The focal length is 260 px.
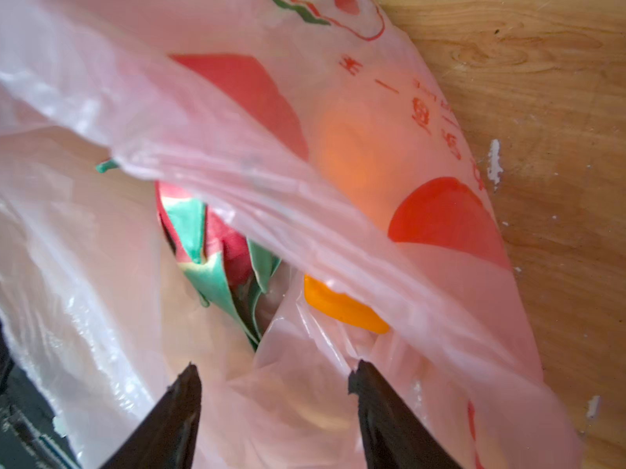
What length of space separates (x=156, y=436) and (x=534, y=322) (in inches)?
8.10

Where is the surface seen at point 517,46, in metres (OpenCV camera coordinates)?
(0.137, -0.121, 0.197)

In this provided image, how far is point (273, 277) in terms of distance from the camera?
7.18 inches

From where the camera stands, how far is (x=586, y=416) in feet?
0.558

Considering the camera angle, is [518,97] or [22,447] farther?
[22,447]

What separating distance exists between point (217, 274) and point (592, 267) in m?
0.218

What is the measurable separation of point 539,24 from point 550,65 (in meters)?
0.029

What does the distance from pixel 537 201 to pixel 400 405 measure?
0.171 metres

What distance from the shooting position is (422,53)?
0.207 meters

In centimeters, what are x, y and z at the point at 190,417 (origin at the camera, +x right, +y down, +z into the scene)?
(-3.9, 5.4, 7.9)

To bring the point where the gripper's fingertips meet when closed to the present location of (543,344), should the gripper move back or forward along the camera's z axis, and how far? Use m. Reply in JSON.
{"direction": "forward", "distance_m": 0.082}

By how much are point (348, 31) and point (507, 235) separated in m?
0.152

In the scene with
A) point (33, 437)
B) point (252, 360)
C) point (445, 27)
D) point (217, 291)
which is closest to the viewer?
point (217, 291)

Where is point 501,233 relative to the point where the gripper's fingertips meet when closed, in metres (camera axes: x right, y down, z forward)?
(0.132, -0.049, 0.092)

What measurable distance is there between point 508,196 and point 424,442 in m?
0.172

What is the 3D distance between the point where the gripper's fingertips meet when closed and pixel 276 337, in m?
0.092

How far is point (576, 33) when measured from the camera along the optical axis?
191 millimetres

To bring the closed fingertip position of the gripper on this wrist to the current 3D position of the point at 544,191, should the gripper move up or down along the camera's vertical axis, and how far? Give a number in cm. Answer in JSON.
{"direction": "up", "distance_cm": 7.3}

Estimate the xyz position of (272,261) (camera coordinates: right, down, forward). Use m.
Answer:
(-0.027, 0.016, 0.167)

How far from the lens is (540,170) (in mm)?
186

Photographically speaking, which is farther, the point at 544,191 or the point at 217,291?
the point at 544,191

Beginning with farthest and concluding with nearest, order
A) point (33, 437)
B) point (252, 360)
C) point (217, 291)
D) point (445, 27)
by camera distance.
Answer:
point (33, 437)
point (445, 27)
point (252, 360)
point (217, 291)

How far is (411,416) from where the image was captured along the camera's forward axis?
73 mm

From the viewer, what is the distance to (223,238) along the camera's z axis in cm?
14.5

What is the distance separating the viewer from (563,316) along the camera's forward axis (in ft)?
0.579

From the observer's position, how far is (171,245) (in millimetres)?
153

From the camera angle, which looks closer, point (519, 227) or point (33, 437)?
point (519, 227)
